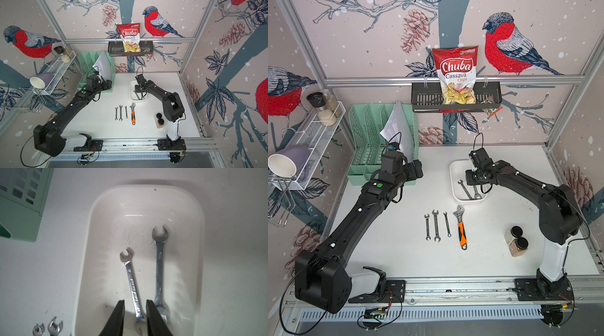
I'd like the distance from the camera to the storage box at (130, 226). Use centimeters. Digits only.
20

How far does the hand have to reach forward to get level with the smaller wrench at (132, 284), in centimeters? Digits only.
8

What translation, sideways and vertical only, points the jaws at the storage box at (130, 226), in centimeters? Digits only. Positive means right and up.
-1, 4

